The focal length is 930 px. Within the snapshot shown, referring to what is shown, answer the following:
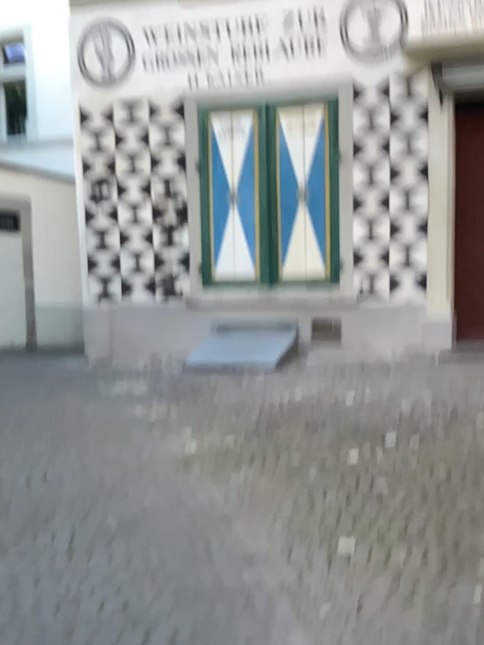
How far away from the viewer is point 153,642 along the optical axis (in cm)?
294

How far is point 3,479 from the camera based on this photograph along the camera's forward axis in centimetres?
488

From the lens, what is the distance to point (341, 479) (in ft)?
15.9

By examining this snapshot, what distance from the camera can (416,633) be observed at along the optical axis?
2974mm

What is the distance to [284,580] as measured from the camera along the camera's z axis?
3.50 m

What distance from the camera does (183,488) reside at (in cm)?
480
